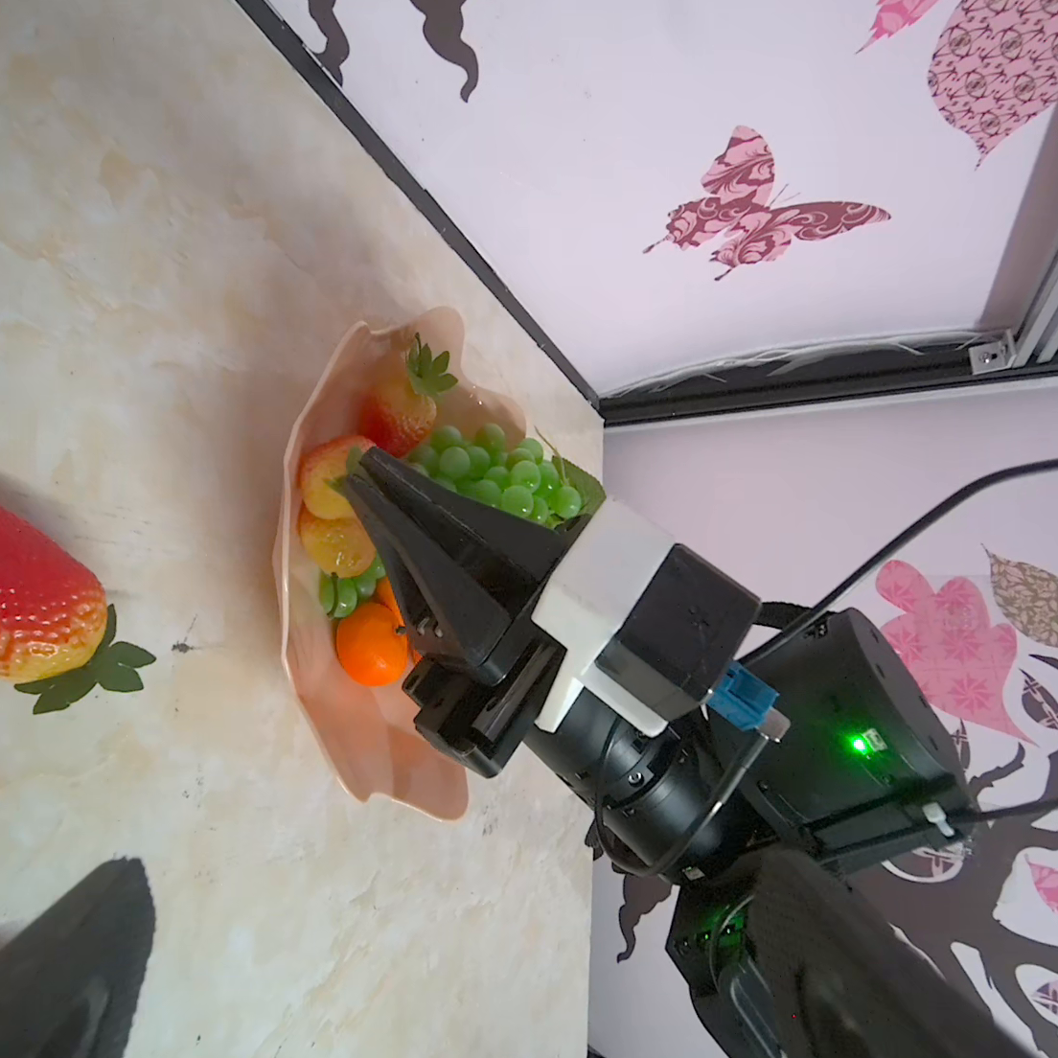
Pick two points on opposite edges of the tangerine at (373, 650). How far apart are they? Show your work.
Real size ≈ 4.2 cm
Edges: (359, 606), (385, 686)
Size in pixels = √((385 − 359)² + (686 − 606)²) = 84 px
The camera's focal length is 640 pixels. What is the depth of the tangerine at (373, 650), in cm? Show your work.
Distance from the camera = focal length × real size / size in pixels = 640 × 4.2 / 84 = 32.0 cm
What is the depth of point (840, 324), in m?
0.704
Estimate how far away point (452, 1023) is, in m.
0.459
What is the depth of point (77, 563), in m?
0.216
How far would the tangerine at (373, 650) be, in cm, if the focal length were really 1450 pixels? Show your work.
Distance from the camera = focal length × real size / size in pixels = 1450 × 4.2 / 84 = 72.5 cm
